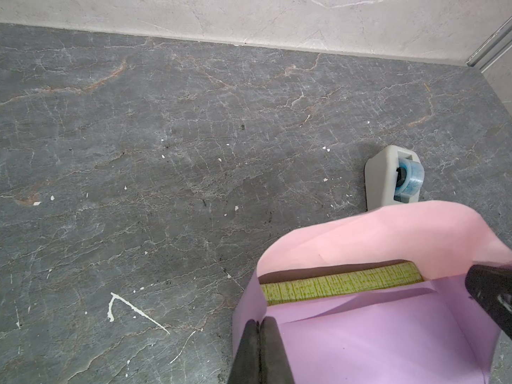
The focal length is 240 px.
- How far sideways must you move the gripper to be aligned with the box near <340, 288>?
A: 51 millimetres to the right
B: 51 millimetres to the left
- A
- Tell me whether the jaws would still fall short of the box near <340, 288> once pushed 100 millimetres along their axis.
A: No
B: Yes
- A
